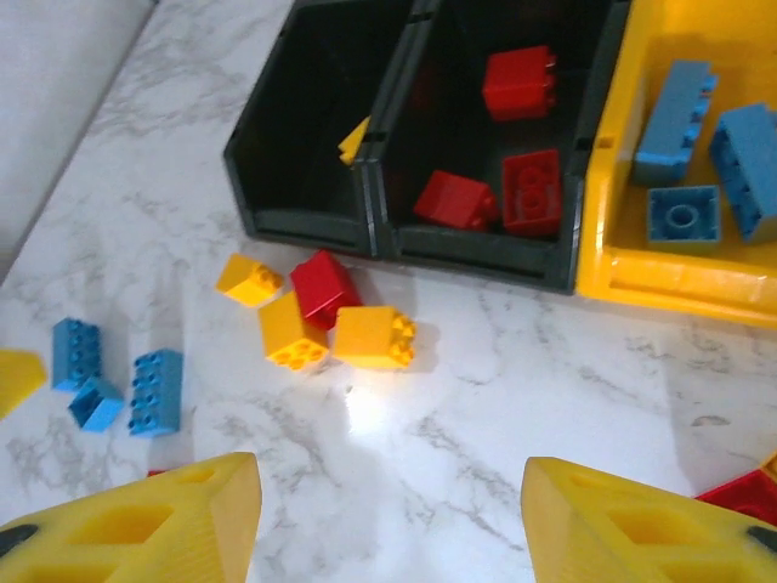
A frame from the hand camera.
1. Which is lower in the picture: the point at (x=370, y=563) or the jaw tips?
the point at (x=370, y=563)
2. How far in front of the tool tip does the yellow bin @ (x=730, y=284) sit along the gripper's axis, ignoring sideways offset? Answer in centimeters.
12.6 cm
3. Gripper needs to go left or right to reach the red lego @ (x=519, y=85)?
right
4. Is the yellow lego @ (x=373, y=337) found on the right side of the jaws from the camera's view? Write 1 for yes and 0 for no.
0
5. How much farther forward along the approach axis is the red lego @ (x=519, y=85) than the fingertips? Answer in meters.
0.265 m
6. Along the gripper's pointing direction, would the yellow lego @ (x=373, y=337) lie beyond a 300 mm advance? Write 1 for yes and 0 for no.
0
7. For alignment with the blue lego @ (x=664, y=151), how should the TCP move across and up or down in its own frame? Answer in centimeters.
14.3 cm right and 3.7 cm up
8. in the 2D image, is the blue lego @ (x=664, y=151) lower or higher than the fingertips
higher
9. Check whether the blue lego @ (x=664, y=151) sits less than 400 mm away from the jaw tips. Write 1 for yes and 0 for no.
1
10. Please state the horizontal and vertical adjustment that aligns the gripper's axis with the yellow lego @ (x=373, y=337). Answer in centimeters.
1.2 cm left and 7.1 cm down
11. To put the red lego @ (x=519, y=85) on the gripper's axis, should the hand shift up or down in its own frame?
up
